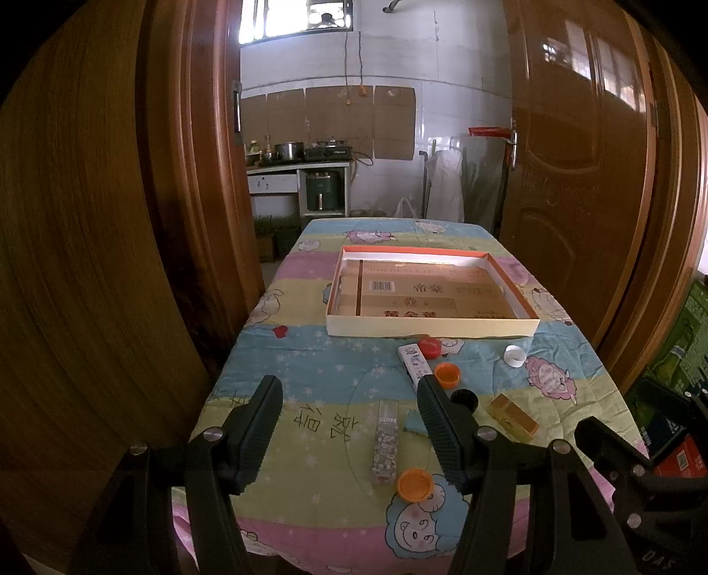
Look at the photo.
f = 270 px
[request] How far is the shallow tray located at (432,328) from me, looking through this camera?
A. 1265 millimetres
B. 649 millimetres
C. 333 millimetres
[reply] C
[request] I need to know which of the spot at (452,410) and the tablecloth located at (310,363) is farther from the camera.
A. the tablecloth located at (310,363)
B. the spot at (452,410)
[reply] A
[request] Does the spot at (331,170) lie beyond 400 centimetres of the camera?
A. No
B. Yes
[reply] A
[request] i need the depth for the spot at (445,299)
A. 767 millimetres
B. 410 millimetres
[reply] B
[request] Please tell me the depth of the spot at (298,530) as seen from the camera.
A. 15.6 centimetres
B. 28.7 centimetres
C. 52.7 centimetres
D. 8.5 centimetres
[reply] A
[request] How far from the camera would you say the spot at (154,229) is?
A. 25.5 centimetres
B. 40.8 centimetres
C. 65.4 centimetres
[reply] A
